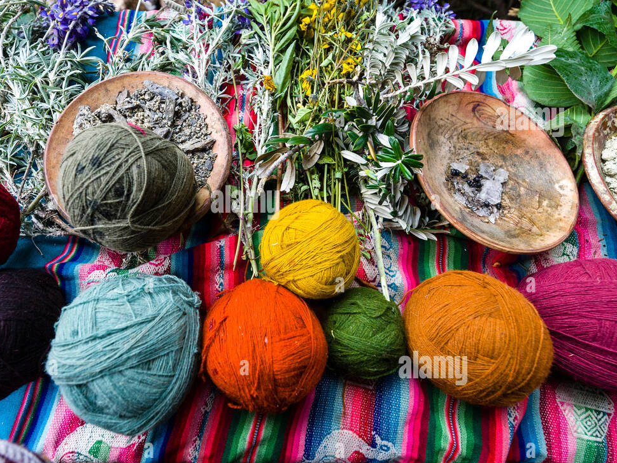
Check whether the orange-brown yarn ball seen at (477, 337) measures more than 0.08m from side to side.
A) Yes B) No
A

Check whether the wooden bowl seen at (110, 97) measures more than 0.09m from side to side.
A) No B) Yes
B

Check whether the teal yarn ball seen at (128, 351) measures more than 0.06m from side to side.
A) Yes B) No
A

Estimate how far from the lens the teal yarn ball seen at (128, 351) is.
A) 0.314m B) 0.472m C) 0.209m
A

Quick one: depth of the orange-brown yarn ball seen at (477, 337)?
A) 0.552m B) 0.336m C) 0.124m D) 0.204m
B

